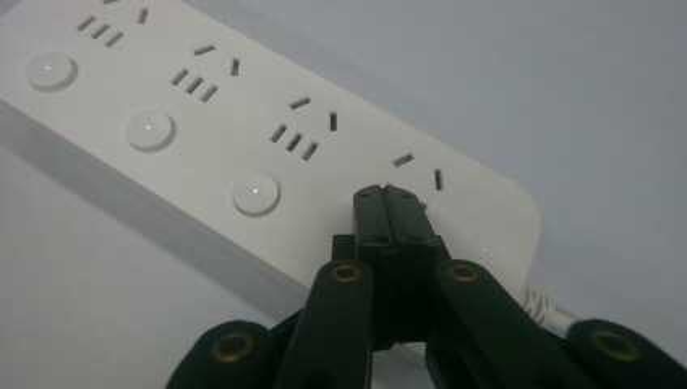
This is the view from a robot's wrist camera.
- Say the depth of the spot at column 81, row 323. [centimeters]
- Measured from the camera, the spot at column 81, row 323 is 12.2 centimetres away.
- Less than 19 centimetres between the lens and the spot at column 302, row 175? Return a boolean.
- True
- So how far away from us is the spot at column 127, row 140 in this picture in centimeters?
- From the lens, the spot at column 127, row 140 is about 11.3 centimetres away.
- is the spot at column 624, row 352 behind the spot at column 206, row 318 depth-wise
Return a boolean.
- False
